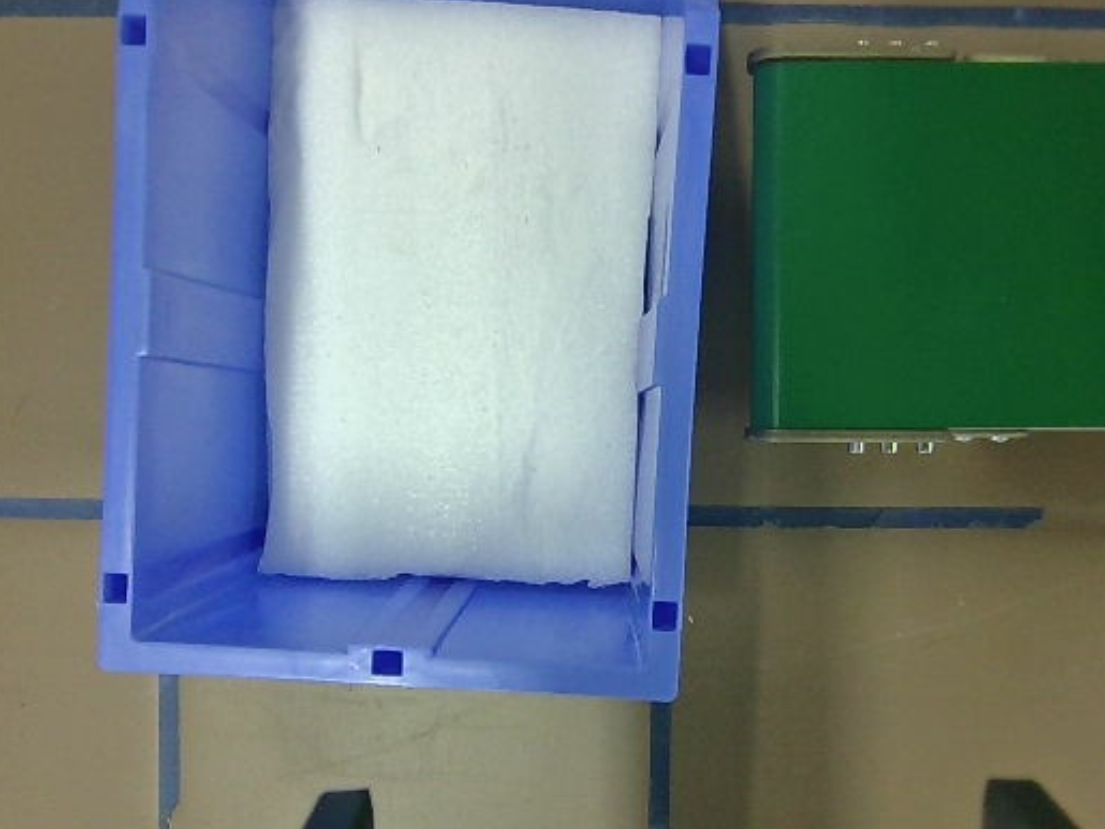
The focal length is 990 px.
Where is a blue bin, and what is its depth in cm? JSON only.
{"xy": [189, 606], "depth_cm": 38.1}
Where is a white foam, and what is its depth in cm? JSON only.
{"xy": [462, 149], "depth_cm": 44.0}
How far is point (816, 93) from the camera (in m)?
0.401
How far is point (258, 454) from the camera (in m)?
0.447
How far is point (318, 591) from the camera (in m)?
0.430
